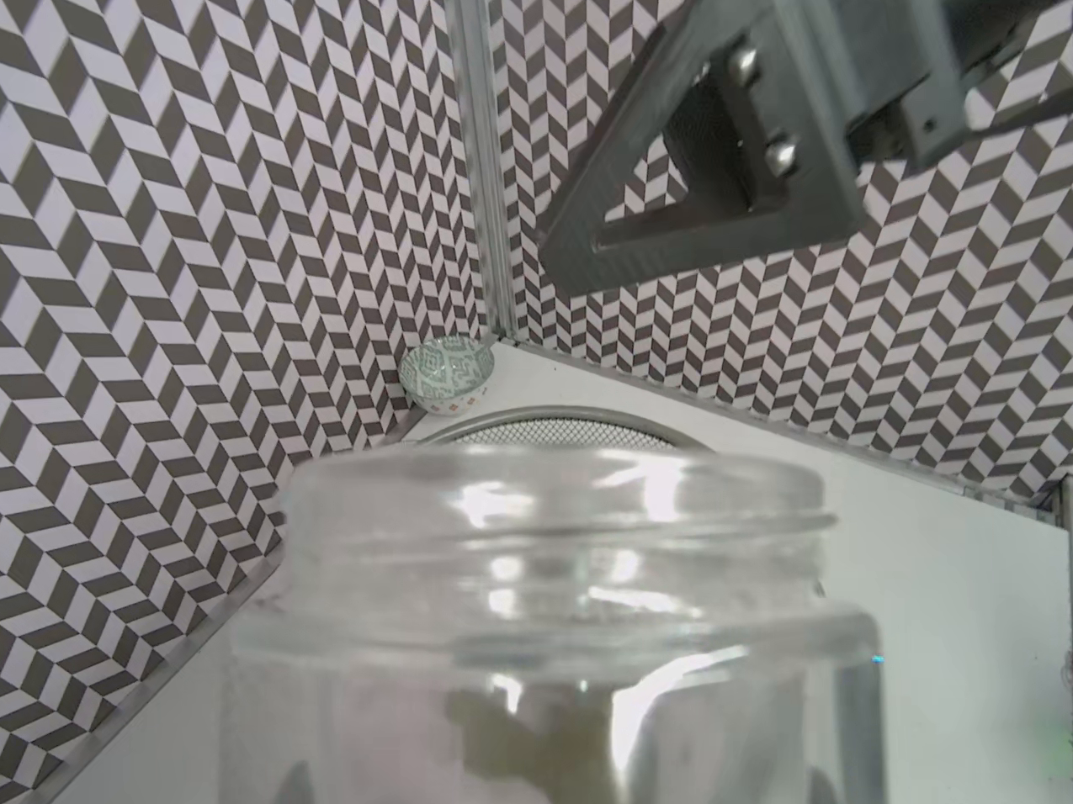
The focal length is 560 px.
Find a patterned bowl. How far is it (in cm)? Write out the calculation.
Location: (448, 370)
Endpoints: (406, 353), (483, 391)
Size in pixels = √((483 − 406)² + (391 − 353)²) = 86 px
Physical size ≈ 9.6 cm
Distance from the camera = focal length × physical size / size in pixels = 560 × 9.6 / 86 = 62.5 cm
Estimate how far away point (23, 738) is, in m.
0.414
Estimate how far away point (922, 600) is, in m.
0.499
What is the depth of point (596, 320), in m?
0.741
